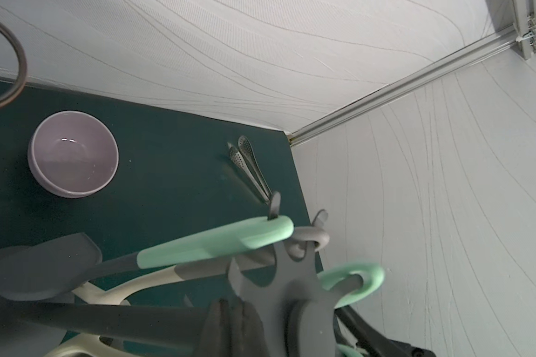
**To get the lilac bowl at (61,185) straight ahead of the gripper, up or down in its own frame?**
Down.

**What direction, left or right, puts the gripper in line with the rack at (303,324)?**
Right.

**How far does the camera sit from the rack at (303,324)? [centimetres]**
11.2 centimeters.

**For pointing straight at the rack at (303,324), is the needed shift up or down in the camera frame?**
Down.

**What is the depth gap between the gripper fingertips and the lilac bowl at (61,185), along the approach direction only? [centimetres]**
30.4 centimeters.

